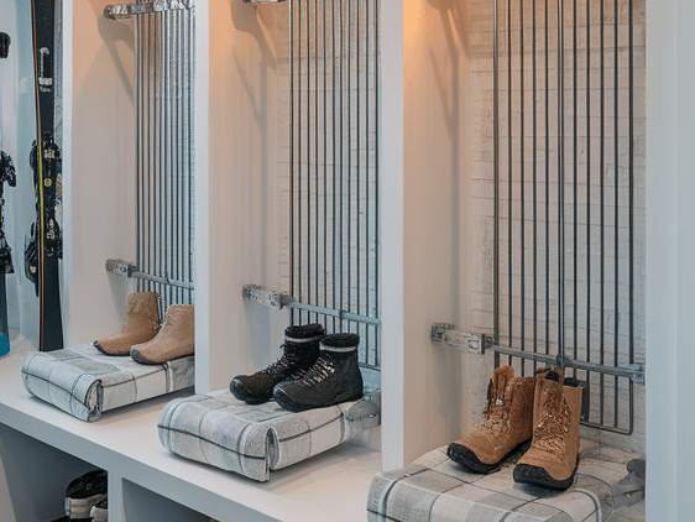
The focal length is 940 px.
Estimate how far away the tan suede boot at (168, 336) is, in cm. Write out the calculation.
Endpoints: (131, 346), (194, 346)
Real size ≈ 20.1 cm
Size in pixels = 194 − 131 = 63 px
Depth = focal length × real size / size in pixels = 940 × 20.1 / 63 = 299.9 cm
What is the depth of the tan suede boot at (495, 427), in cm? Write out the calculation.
Endpoints: (530, 376), (472, 472)
Real size ≈ 25.7 cm
Size in pixels = √((530 − 472)² + (472 − 376)²) = 112 px
Depth = focal length × real size / size in pixels = 940 × 25.7 / 112 = 215.7 cm
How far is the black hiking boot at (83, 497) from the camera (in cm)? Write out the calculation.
Endpoints: (87, 472), (86, 518)
Real size ≈ 14.1 cm
Size in pixels = √((87 − 86)² + (518 − 472)²) = 46 px
Depth = focal length × real size / size in pixels = 940 × 14.1 / 46 = 288.1 cm
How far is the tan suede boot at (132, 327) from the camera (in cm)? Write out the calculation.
Endpoints: (156, 294), (113, 355)
Real size ≈ 24.9 cm
Size in pixels = √((156 − 113)² + (355 − 294)²) = 75 px
Depth = focal length × real size / size in pixels = 940 × 24.9 / 75 = 312.1 cm
